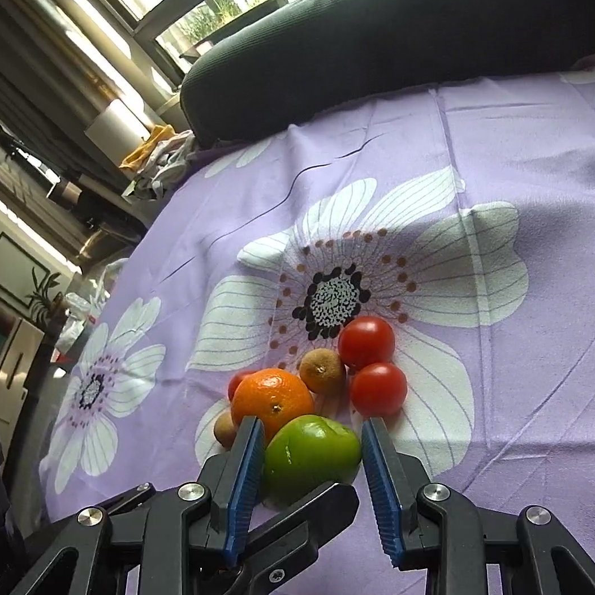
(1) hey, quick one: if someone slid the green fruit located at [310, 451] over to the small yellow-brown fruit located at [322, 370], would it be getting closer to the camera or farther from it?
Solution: farther
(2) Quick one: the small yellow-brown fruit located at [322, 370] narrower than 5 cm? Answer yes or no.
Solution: Yes.
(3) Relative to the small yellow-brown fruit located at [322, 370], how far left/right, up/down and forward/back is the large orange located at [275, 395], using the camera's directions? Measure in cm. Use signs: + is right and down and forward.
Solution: -2.3, 1.1, -1.5
